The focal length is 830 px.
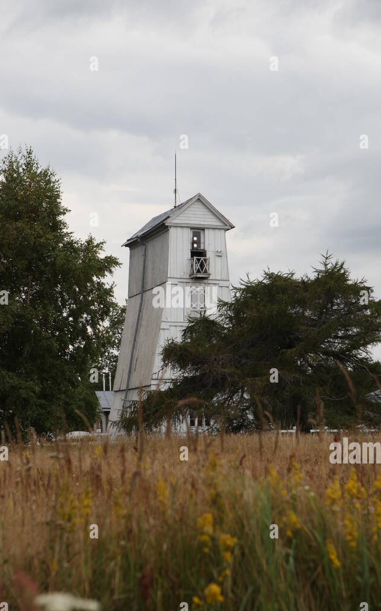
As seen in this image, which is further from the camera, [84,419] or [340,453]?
[340,453]

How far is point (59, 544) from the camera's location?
4635 mm

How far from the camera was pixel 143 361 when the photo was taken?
39807mm

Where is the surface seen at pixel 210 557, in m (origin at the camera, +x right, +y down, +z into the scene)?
(0.11, 1.37, 4.49)

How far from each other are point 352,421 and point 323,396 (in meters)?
1.99

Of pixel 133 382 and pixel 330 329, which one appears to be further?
pixel 133 382

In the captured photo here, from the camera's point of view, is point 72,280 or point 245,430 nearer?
point 245,430

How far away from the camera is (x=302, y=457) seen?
32.2 ft

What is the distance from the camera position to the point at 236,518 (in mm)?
4735

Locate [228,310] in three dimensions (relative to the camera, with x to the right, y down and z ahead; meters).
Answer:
(1.33, 0.19, 28.87)

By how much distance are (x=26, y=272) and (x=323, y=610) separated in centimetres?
3305

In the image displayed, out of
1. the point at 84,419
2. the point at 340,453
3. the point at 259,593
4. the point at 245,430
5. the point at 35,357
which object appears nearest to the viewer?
the point at 259,593

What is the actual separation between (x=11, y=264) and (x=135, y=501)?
3157cm

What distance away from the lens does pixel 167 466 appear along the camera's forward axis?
633cm

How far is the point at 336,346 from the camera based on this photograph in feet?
88.6

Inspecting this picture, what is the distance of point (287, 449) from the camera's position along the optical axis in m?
11.2

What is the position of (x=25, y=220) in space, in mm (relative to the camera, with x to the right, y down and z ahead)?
(-7158, -3694, 36242)

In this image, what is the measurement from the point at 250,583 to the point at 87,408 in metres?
34.3

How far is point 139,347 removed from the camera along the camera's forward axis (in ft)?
135

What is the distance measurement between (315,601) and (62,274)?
3361 cm

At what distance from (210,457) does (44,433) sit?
1173 inches

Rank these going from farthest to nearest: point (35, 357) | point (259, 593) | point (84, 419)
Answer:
point (35, 357) → point (84, 419) → point (259, 593)

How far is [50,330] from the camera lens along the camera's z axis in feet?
120
